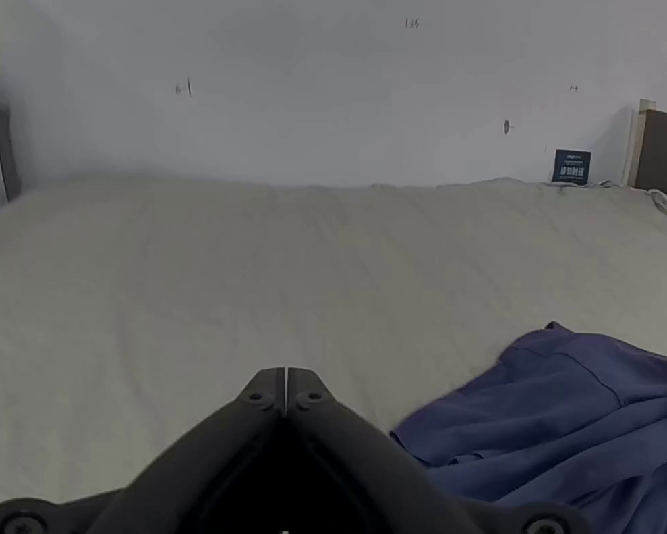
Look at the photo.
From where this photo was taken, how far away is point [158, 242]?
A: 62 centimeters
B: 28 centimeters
A: 62 centimeters
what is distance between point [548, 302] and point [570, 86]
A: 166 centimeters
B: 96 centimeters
B: 96 centimeters
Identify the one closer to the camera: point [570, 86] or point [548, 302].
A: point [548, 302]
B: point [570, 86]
A: point [548, 302]
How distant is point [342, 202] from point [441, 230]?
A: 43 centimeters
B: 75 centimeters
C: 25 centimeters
C: 25 centimeters
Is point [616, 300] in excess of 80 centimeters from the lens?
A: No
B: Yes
A: No
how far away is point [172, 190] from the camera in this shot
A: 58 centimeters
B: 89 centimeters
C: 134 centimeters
B: 89 centimeters
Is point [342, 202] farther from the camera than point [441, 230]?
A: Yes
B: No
A: Yes
